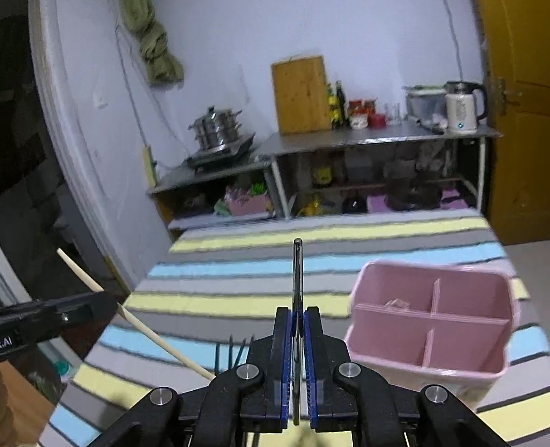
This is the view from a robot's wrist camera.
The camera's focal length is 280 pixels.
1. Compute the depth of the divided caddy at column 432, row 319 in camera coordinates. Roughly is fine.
199 mm
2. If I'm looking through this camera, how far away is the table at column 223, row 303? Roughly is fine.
469 mm
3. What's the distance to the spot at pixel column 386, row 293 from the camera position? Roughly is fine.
263 mm
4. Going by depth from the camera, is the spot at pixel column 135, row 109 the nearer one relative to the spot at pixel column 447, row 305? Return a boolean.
false
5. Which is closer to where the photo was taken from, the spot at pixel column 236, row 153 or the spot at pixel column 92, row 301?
the spot at pixel column 92, row 301
